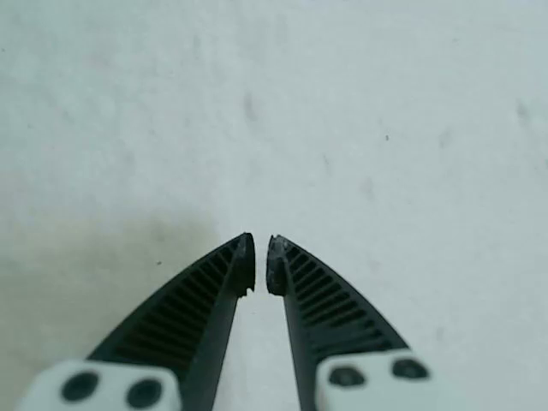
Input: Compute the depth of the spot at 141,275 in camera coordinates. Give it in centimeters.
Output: approximately 13.9 cm
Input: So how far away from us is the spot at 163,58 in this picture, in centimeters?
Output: approximately 15.2 cm
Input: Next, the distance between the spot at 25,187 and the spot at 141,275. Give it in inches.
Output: approximately 1.9 in
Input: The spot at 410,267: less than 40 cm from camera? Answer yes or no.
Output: yes
